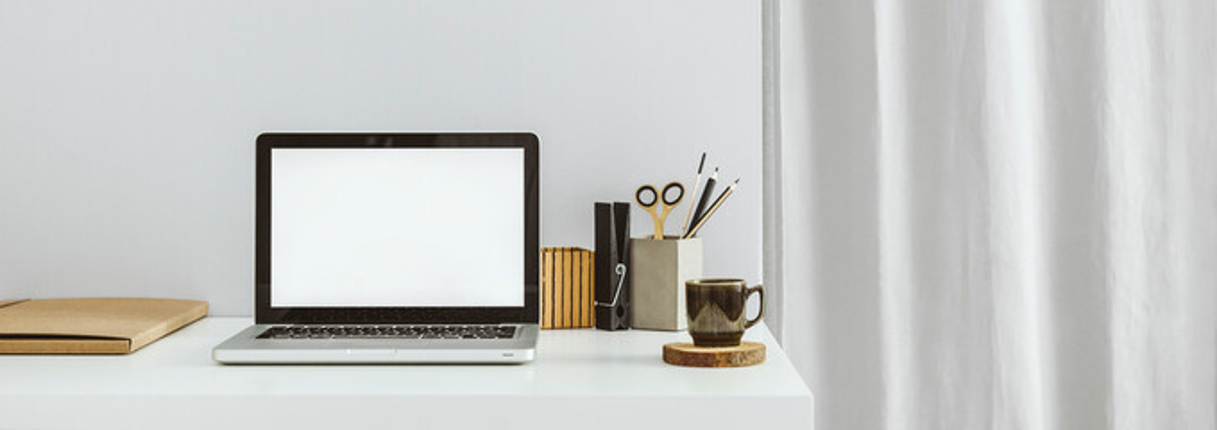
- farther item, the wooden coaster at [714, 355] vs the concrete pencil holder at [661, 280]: concrete pencil holder
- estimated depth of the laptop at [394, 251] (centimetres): 165
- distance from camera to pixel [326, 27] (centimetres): 183
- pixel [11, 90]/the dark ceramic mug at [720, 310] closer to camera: dark ceramic mug at [720, 310]
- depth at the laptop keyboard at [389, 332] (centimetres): 158
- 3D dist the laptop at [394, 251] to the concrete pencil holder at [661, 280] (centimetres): 31
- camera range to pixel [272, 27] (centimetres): 183
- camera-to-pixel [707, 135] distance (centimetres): 183
